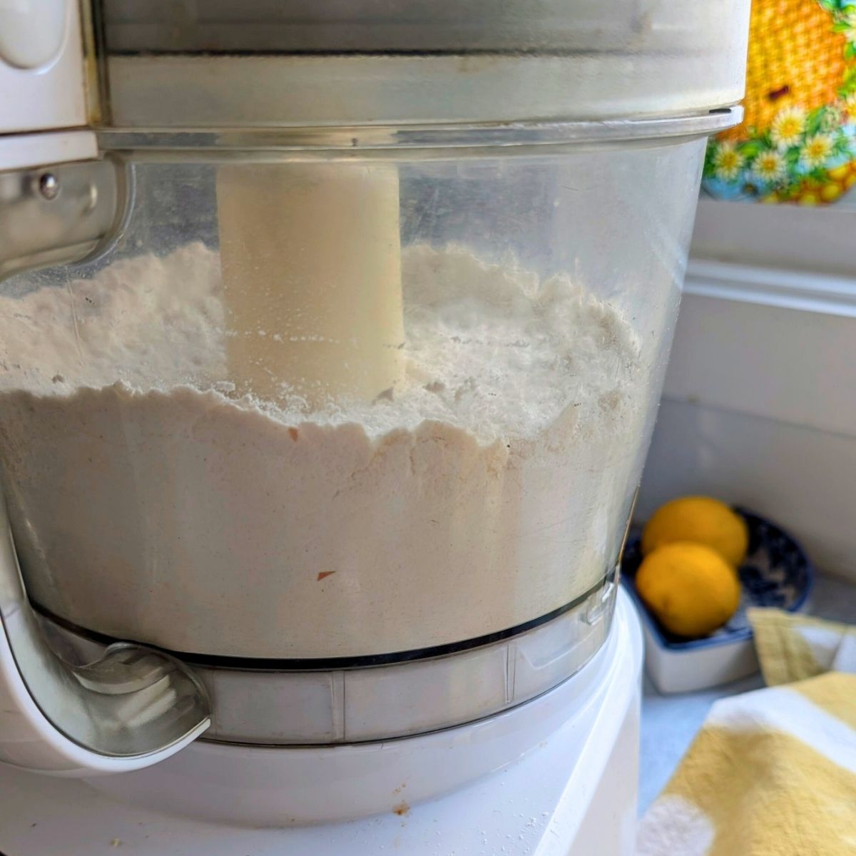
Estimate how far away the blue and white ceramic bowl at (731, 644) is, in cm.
62.8
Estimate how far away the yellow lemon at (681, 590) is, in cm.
60.5
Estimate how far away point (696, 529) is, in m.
0.665
